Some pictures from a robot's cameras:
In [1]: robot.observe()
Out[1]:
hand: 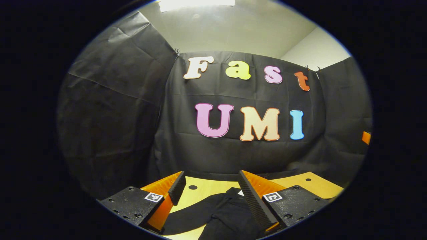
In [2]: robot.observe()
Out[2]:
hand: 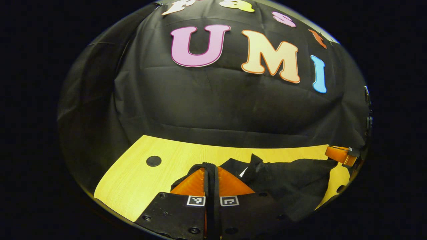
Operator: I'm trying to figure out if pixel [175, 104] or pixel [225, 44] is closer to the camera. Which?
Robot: pixel [225, 44]
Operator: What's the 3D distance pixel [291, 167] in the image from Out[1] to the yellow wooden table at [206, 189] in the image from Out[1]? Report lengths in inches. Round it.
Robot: 30
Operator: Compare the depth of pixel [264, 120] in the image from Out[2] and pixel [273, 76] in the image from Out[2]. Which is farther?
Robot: pixel [264, 120] in the image from Out[2]
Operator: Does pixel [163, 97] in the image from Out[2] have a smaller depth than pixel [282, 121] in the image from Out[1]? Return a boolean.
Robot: True
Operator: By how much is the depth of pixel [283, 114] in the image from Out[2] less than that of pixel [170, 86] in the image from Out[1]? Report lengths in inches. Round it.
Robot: 17
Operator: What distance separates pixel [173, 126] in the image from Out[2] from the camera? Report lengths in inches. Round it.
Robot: 21
